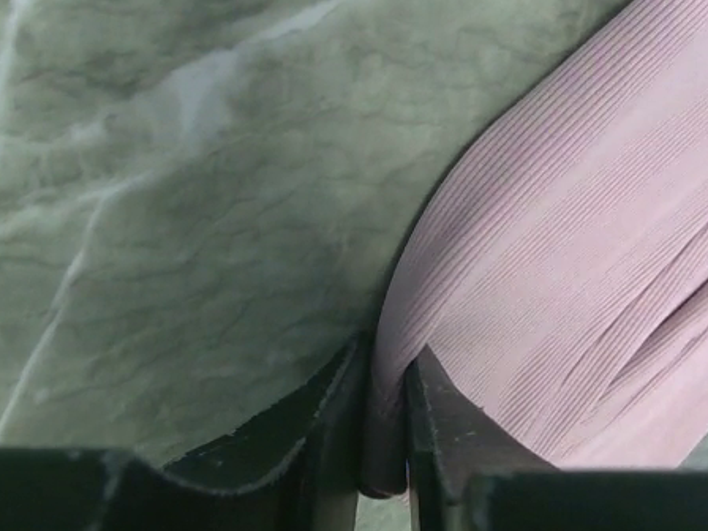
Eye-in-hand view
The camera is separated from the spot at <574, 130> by 0.140 metres.
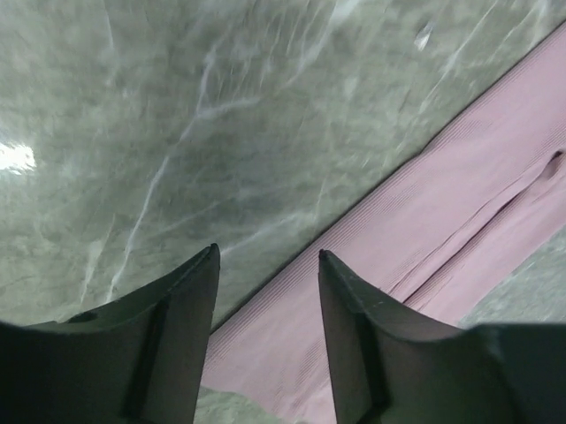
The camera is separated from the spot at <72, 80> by 0.123 metres.
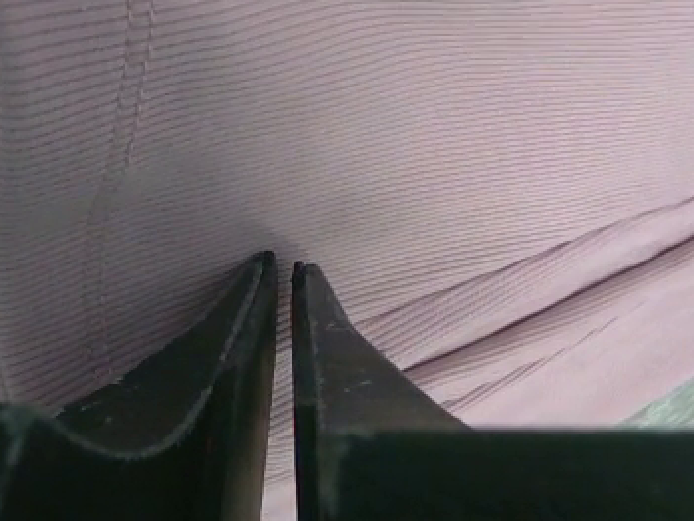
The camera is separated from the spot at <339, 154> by 0.140 metres.
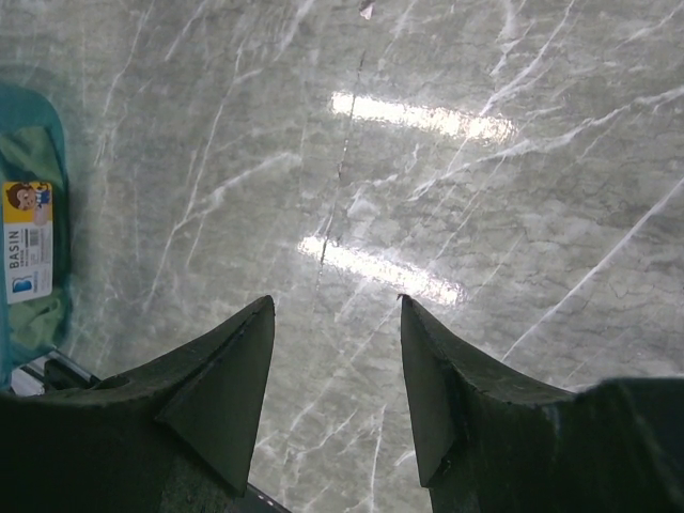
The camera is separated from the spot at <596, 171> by 0.229 metres.
